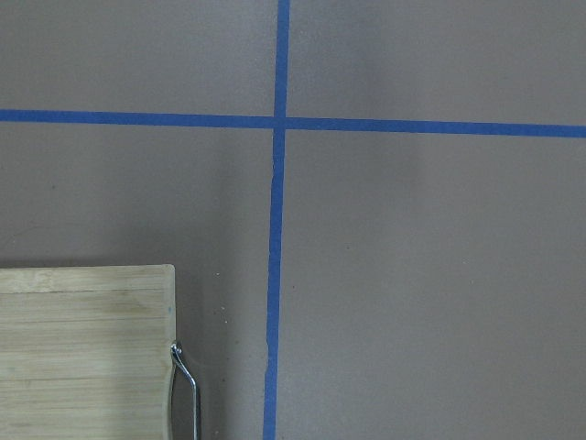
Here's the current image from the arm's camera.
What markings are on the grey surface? Blue lines cross each other on the grey surface.
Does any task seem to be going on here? No clear task is visible
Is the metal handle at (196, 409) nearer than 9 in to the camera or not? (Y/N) N
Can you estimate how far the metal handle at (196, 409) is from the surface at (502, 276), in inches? Measured in 3D, the distance from the surface at (502, 276) to the metal handle at (196, 409) is 11.1 in.
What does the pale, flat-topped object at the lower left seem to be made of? It seems to be made of light-coloured wood.
